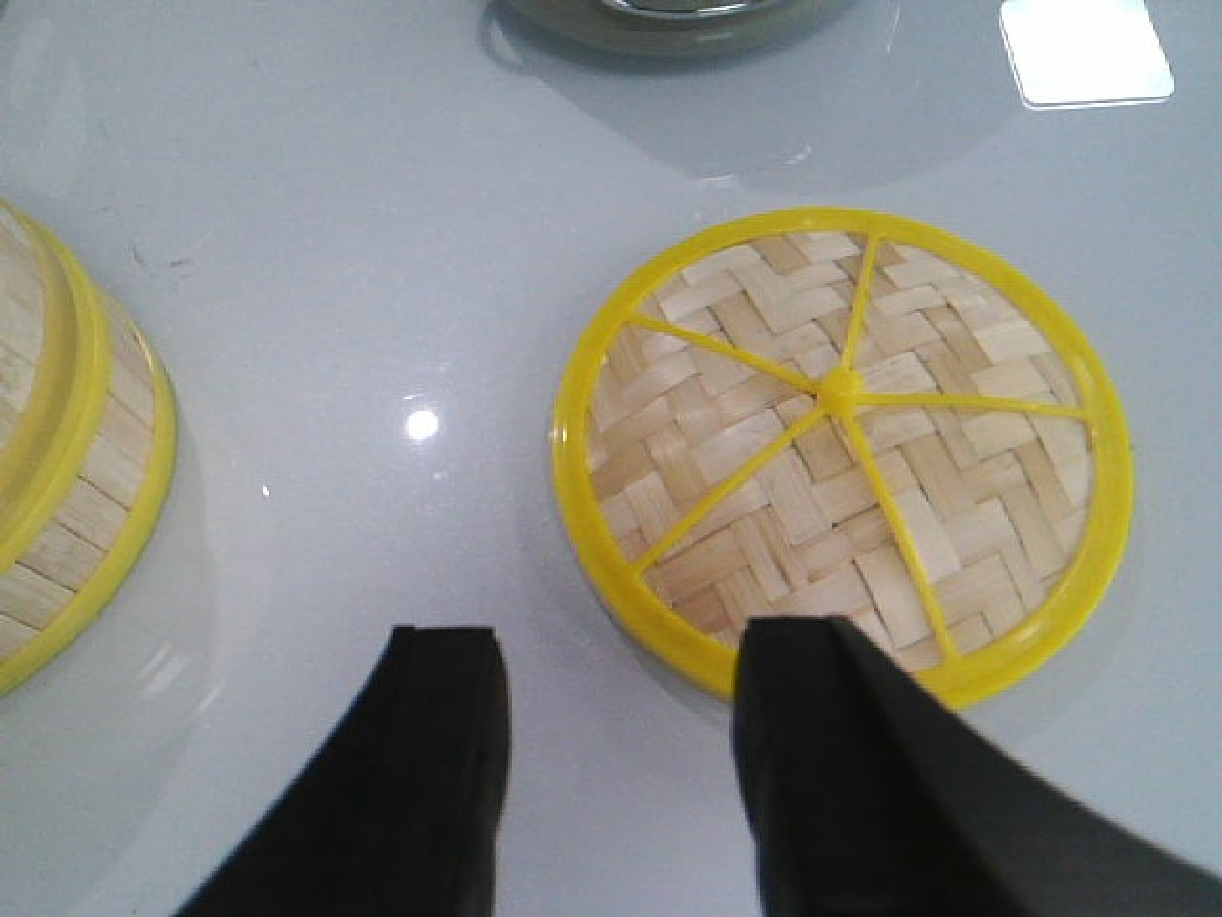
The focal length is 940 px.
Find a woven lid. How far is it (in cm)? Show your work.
Position in the image: (842, 440)
Opposite edges: (552, 446), (1132, 465)
Size in the image = √((1132 - 552)² + (465 - 446)²) = 580 px
True size ≈ 22.1 cm
Distance = focal length · true size / size in the image = 940 · 22.1 / 580 = 35.8 cm
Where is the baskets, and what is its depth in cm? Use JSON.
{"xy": [67, 480], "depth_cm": 34.5}
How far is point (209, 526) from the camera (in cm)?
39.3
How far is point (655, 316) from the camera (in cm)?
39.8
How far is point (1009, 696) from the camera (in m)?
0.339
